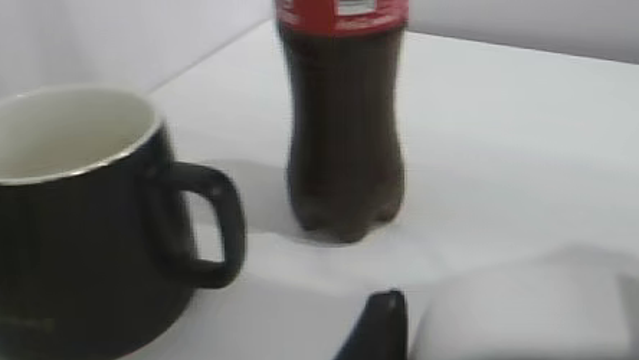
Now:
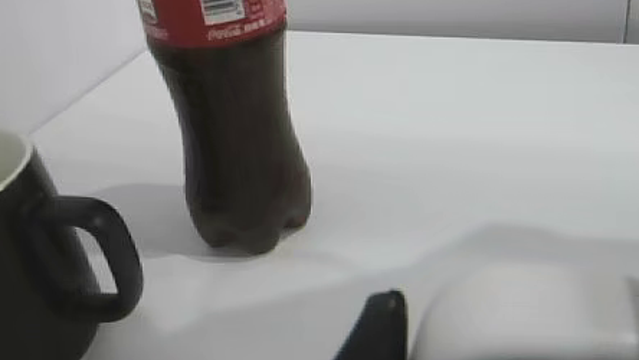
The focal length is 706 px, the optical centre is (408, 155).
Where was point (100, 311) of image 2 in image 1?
[203, 277]
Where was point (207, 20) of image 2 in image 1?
[339, 11]
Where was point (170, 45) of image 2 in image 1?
[300, 31]
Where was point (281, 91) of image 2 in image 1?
[392, 87]
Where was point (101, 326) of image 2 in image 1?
[198, 291]
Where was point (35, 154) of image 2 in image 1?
[164, 121]
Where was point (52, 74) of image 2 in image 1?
[162, 42]
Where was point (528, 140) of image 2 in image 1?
[621, 164]
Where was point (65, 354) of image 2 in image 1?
[164, 314]
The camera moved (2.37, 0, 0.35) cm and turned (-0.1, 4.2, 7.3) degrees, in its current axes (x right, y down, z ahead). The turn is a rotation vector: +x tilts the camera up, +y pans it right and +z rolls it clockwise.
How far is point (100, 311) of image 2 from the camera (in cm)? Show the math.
Match in image 1: (203, 277)
Lens distortion: small
Corrected for the turn = (203, 277) rotated by (0.1, -4.2, -7.3) degrees = (163, 308)
Disparity in x = 163 - 100 = 63 px
Pixels from centre = 163 - 408 = -245 px
Depth = (focal length * move right - pixels from centre * move ahead) / disparity = (706 * 2.37 - (-245) * 0.35) / 63 = (1673.22 - (-85.75)) / 63 = 1758.97 / 63 = 27.9 cm
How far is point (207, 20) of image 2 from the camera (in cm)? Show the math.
Match in image 1: (339, 11)
Lens distortion: small
Corrected for the turn = (339, 11) rotated by (0.1, -4.2, -7.3) degrees = (268, 22)
Disparity in x = 268 - 207 = 61 px
Pixels from centre = 268 - 408 = -140 px
Depth = (focal length * move right - pixels from centre * move ahead) / disparity = (706 * 2.37 - (-140) * 0.35) / 61 = (1673.22 - (-49)) / 61 = 1722.22 / 61 = 28.2 cm
